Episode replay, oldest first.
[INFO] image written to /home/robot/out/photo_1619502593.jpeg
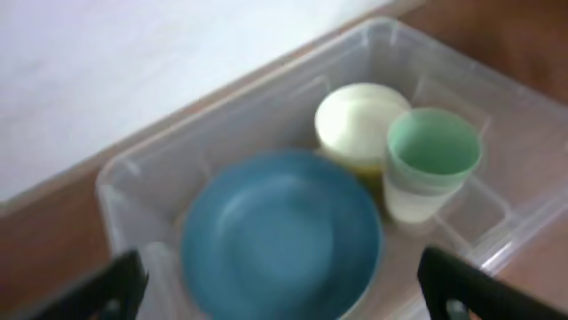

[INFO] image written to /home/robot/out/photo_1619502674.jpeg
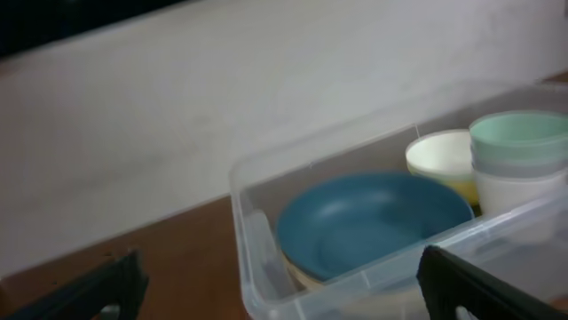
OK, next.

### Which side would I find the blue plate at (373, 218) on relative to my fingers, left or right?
right

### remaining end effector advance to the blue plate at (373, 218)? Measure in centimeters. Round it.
23 centimeters

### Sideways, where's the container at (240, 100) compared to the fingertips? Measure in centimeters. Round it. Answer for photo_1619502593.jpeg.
left: 5 centimeters

